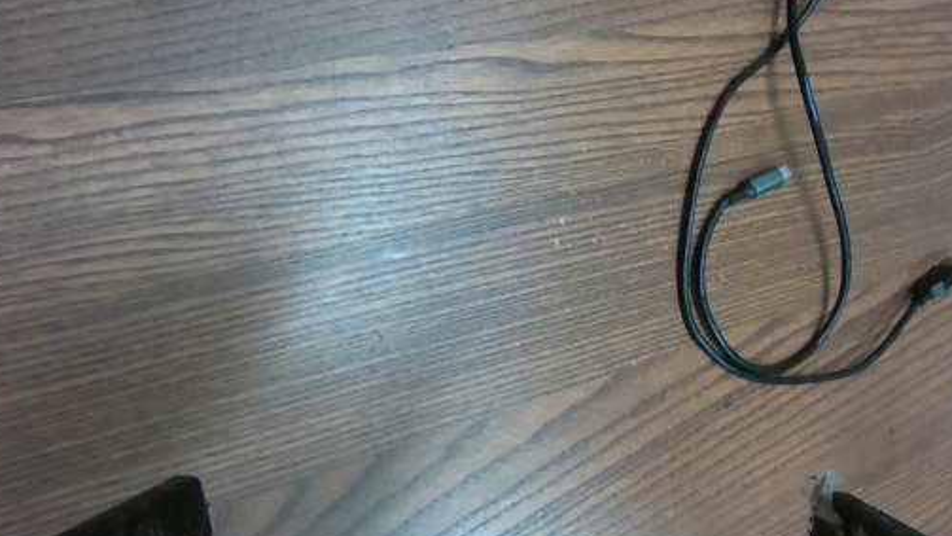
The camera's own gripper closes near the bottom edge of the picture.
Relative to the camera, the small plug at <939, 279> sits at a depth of 14.9 inches.
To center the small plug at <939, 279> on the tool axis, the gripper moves 10.3 inches to the right and 3.3 inches down.
